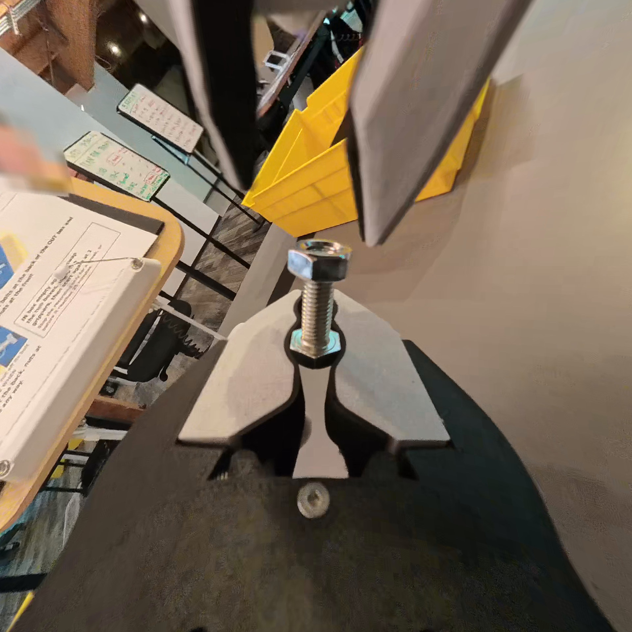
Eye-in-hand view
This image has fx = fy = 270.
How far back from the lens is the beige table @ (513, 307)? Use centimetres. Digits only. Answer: 17.9
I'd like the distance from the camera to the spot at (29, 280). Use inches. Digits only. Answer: 10.6
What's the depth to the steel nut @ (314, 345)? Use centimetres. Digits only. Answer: 8.3
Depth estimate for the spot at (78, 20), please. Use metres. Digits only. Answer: 4.174
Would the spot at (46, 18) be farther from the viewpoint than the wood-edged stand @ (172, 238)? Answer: yep
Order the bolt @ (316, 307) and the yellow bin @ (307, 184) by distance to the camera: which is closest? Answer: bolt
